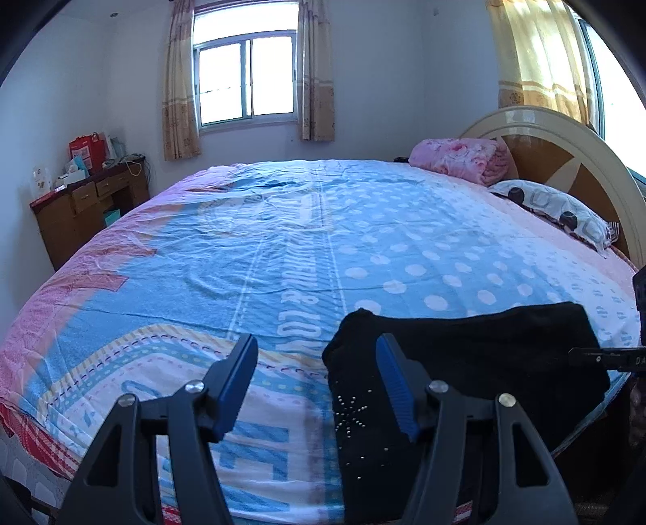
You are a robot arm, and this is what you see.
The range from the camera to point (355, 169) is 110 centimeters.
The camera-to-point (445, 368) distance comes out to 15 centimeters.
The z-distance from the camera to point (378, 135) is 206 centimeters.
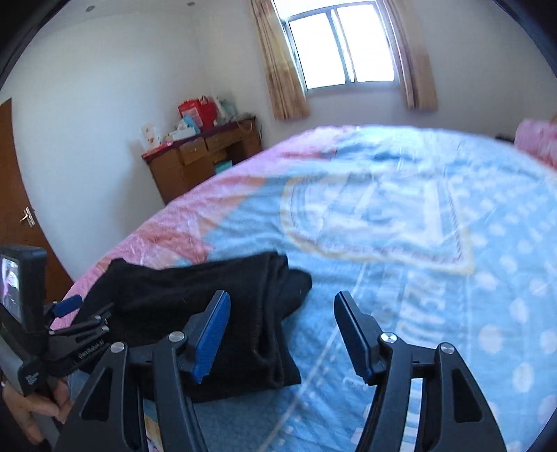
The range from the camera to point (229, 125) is 186 centimeters.
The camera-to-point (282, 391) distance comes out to 13 centimeters.
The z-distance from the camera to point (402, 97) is 138 centimeters.
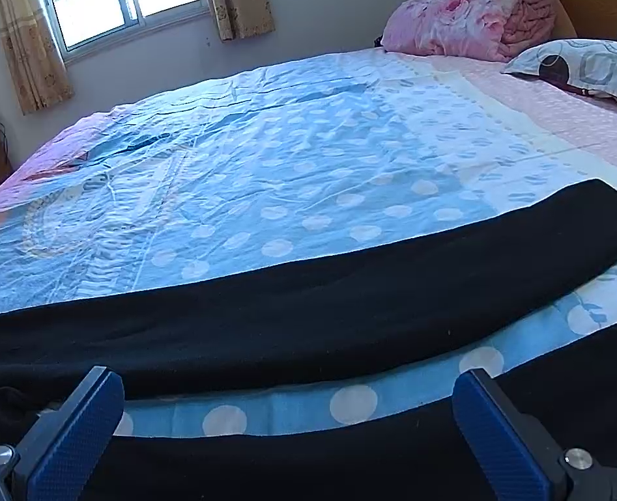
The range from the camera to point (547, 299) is 26 centimeters.
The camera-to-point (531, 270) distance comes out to 28 centimeters.
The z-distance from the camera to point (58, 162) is 90 centimeters.
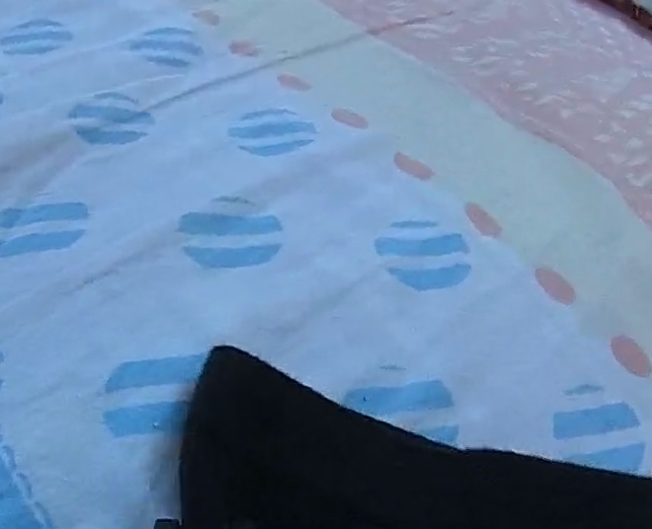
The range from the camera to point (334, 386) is 15 centimeters.
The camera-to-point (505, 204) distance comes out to 21 centimeters.
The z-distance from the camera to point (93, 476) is 12 centimeters.
